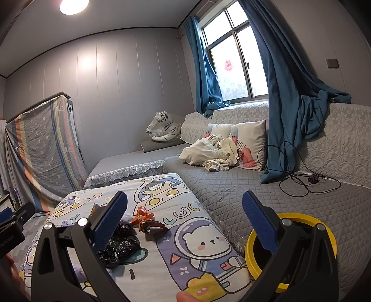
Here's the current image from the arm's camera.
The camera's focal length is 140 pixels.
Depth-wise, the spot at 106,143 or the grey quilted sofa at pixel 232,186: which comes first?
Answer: the grey quilted sofa at pixel 232,186
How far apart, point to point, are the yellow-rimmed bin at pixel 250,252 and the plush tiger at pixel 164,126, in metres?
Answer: 2.270 m
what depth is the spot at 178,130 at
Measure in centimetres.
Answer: 245.0 cm
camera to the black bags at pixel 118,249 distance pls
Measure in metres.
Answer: 0.251 m
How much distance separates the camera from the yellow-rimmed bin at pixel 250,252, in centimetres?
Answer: 24.1 cm
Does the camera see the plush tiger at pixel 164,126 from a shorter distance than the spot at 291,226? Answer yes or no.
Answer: no
